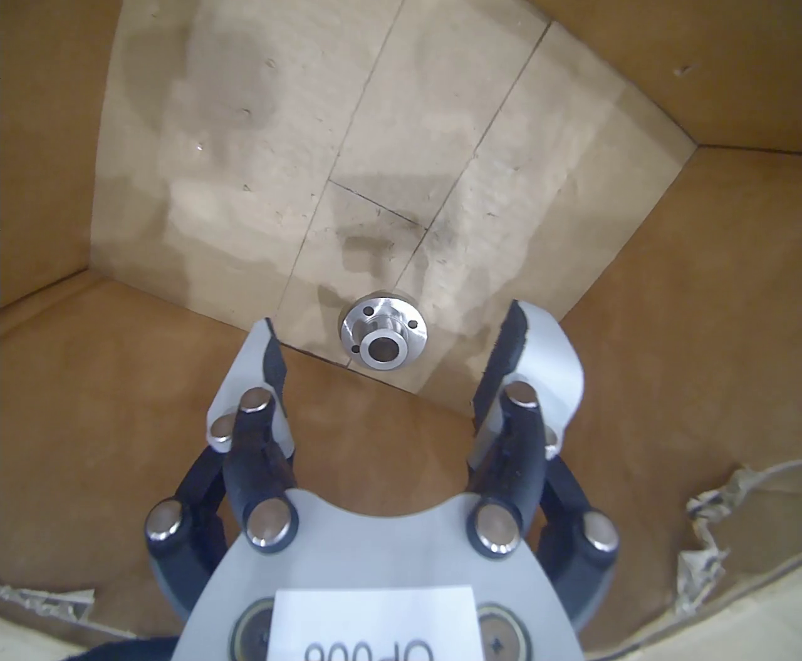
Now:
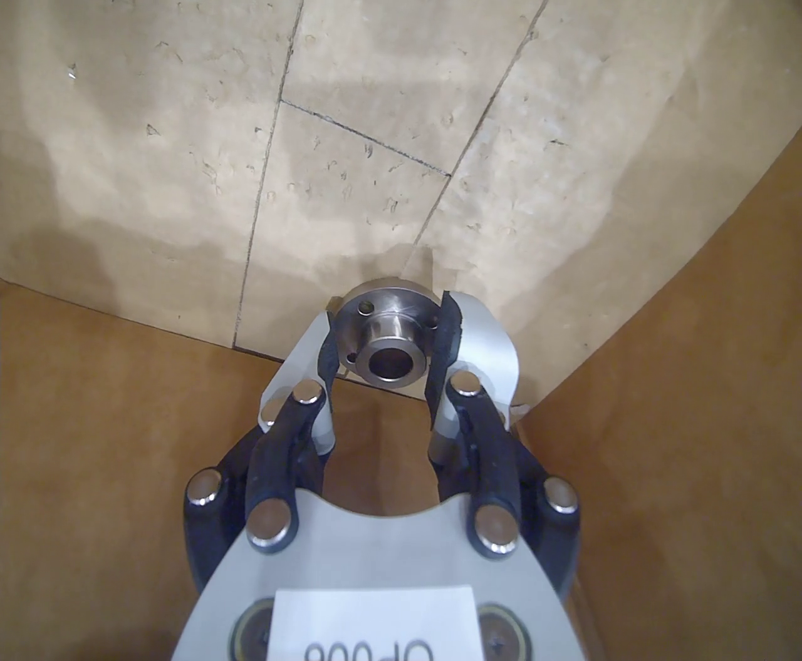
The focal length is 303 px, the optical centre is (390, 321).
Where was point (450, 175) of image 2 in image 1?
[427, 229]
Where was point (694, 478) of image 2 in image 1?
[585, 430]
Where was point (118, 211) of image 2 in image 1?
[209, 234]
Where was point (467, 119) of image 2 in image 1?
[437, 198]
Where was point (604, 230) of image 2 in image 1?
[525, 268]
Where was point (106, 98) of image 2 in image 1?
[220, 165]
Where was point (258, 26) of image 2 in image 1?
[322, 140]
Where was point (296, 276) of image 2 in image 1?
[321, 287]
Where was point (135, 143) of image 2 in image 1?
[233, 194]
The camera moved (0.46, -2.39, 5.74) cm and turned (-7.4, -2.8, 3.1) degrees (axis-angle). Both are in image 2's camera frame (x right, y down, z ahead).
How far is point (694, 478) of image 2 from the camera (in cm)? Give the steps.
Match in image 1: (585, 430)
Lens distortion: too large to triangulate
Estimated depth ≈ 9.7 cm
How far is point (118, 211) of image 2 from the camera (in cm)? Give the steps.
Match in image 1: (209, 234)
Lens distortion: too large to triangulate
Estimated depth ≈ 10.7 cm
